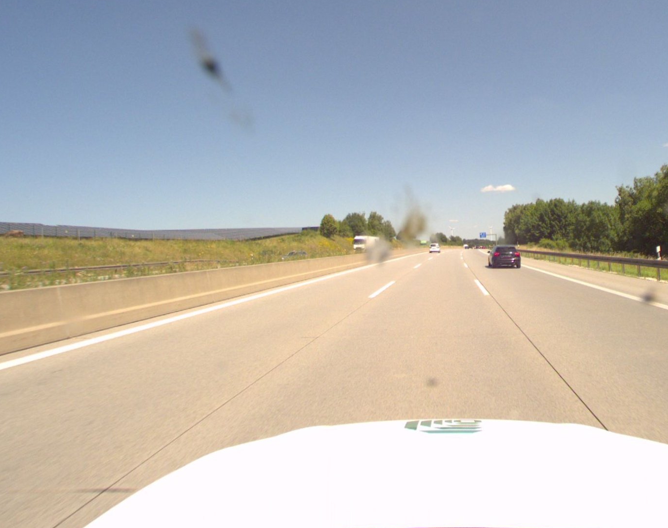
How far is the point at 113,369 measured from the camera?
22.2 feet

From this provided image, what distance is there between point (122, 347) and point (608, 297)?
11.4 metres

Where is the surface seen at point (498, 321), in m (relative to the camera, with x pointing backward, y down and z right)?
(-8.73, 1.11, 3.19)

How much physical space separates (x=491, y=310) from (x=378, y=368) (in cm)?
513

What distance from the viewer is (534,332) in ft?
24.7

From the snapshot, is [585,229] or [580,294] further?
[585,229]

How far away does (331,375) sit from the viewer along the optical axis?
229 inches

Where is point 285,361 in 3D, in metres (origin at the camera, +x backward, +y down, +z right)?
(-6.56, 1.25, -0.56)

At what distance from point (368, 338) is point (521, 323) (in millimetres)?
3026

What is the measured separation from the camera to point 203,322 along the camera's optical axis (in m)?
10.6

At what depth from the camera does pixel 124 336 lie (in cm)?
921

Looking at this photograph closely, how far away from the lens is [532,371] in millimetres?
5301

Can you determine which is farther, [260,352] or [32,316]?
[32,316]

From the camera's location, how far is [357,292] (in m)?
15.6

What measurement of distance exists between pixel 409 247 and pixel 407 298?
63418 millimetres

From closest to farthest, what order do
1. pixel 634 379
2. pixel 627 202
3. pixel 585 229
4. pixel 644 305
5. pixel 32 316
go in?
pixel 634 379, pixel 32 316, pixel 644 305, pixel 585 229, pixel 627 202

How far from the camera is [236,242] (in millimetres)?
78983

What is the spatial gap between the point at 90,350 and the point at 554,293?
11.4m

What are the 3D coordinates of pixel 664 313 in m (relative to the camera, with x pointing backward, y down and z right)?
(-8.75, 1.06, 6.90)

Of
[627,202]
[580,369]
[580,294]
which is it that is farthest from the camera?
[627,202]

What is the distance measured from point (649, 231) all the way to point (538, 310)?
40734mm

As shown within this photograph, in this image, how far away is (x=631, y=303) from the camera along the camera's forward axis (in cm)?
1053

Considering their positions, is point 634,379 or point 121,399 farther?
point 121,399
